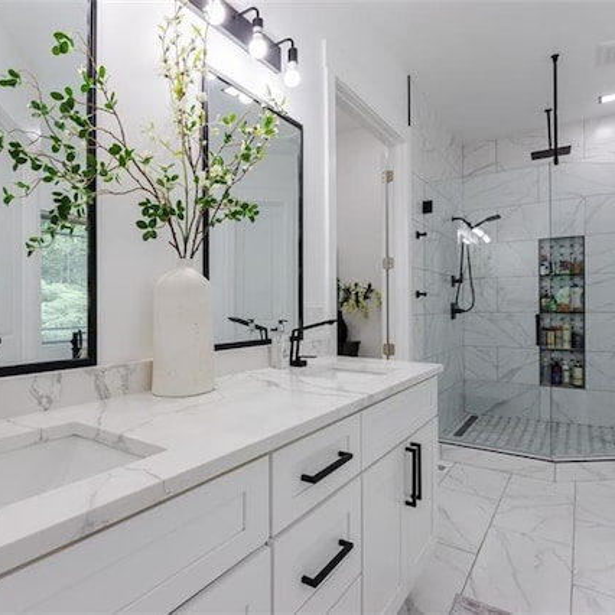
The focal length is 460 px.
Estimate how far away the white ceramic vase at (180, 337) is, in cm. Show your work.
Endpoints: (184, 260), (184, 396)
Physical size: about 35.1 cm
Size in pixels = 396 - 260 = 136 px
Depth = focal length * physical size / size in pixels = 460 * 35.1 / 136 = 118.7 cm
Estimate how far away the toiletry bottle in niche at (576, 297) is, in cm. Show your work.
Endpoints: (575, 279), (575, 312)
Physical size: about 27.1 cm
Size in pixels = 312 - 279 = 33 px
Depth = focal length * physical size / size in pixels = 460 * 27.1 / 33 = 377.8 cm
